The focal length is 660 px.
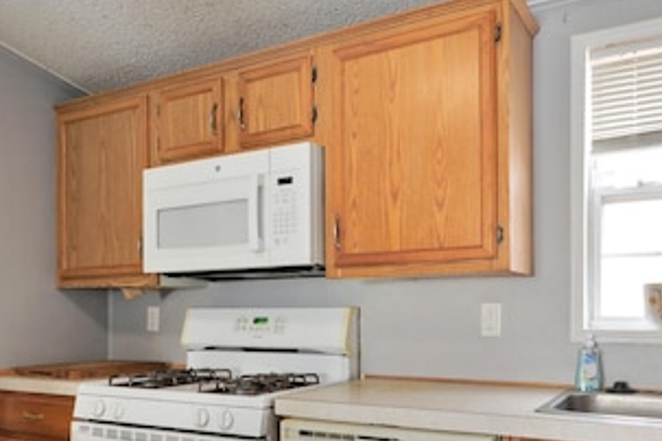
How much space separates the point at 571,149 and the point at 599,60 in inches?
12.5

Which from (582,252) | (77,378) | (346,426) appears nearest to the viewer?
(346,426)

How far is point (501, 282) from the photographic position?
235cm

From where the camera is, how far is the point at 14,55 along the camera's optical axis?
10.1 ft

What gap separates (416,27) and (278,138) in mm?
627

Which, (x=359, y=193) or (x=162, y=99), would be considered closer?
(x=359, y=193)

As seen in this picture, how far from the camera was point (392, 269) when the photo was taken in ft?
7.33

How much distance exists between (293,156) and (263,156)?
13cm

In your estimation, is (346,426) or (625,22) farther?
(625,22)

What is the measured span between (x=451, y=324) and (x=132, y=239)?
4.61ft

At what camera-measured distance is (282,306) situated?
280 cm

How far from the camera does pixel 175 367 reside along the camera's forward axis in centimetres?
306

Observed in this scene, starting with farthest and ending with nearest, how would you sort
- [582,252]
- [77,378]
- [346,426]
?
[77,378] → [582,252] → [346,426]

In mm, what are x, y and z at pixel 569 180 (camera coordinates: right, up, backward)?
(809, 128, -2294)

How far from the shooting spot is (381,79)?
231cm

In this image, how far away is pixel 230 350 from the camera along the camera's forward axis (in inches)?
108

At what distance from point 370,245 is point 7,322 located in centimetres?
173

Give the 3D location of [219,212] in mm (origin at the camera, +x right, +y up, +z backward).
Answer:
(-418, 19, -2503)

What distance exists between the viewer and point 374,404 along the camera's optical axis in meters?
1.83

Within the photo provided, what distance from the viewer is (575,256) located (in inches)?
88.2

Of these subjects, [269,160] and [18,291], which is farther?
[18,291]

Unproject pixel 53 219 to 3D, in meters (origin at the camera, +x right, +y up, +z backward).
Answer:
(-1.31, -0.01, -3.15)

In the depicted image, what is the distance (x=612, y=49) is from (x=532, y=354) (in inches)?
41.9
